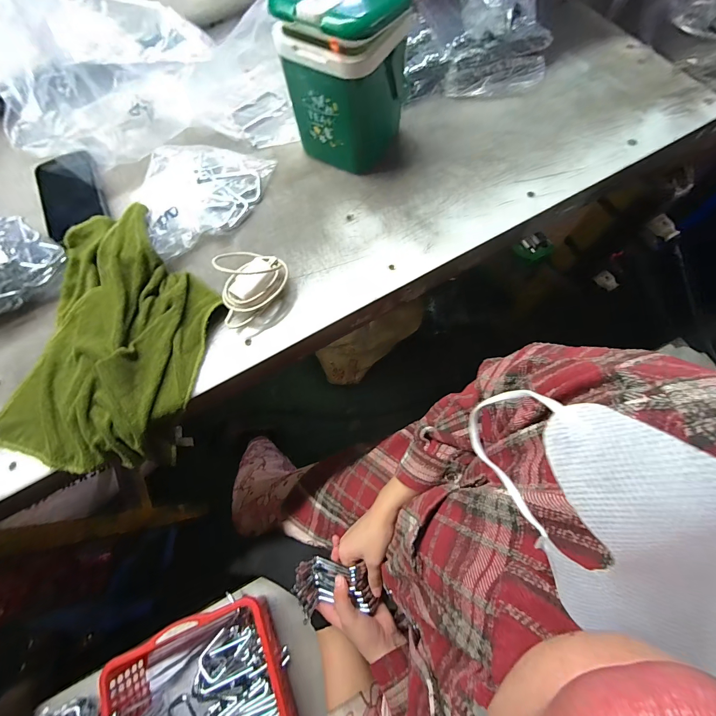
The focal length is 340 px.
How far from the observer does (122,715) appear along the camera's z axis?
53.8cm

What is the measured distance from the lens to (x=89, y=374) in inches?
14.70

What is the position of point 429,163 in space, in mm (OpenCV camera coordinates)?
(96, -263, 455)

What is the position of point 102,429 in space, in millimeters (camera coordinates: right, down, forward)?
(-270, 76, 357)

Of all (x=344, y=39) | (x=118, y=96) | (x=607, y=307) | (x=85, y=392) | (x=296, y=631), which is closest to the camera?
(x=344, y=39)

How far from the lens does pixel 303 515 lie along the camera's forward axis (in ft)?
1.919

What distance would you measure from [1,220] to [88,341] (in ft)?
0.595

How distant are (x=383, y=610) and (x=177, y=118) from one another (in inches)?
29.49

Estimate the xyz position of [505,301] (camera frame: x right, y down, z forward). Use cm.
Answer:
(45.2, -17.2, 102.9)

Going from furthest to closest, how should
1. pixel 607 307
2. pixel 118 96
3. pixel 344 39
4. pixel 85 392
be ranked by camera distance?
pixel 607 307
pixel 118 96
pixel 85 392
pixel 344 39

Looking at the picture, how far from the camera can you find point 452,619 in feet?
0.790

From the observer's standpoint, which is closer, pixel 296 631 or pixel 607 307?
pixel 296 631

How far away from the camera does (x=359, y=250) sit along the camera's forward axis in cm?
41.4

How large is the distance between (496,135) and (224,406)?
1.134 metres

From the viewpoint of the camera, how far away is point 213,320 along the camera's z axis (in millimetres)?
387

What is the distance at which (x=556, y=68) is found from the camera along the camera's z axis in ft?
1.607

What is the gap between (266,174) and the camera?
0.463m

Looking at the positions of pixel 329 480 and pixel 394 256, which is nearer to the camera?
pixel 394 256

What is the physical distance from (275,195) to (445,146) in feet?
0.788

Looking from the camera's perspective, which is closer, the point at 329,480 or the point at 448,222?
the point at 448,222

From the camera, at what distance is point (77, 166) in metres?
0.447

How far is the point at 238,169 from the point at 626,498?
1.675 ft

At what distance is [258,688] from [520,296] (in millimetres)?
1033
